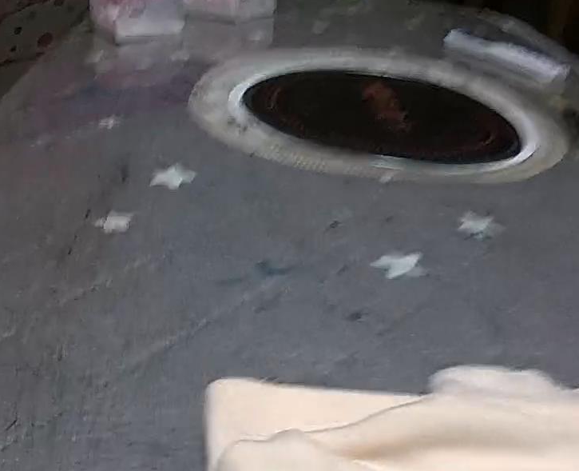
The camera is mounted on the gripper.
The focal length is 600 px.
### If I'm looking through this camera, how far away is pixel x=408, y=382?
Maybe 22.0 cm.

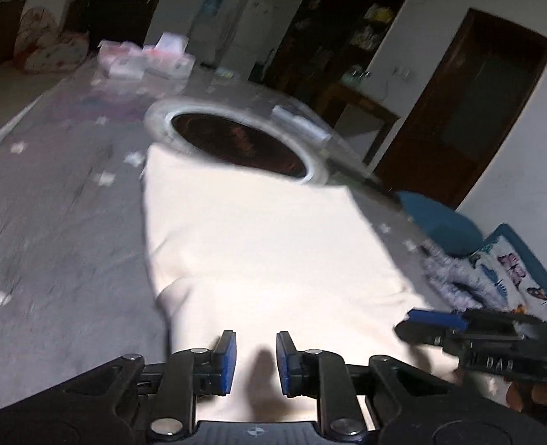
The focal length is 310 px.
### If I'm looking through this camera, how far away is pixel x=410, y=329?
Maybe 24.2 cm.

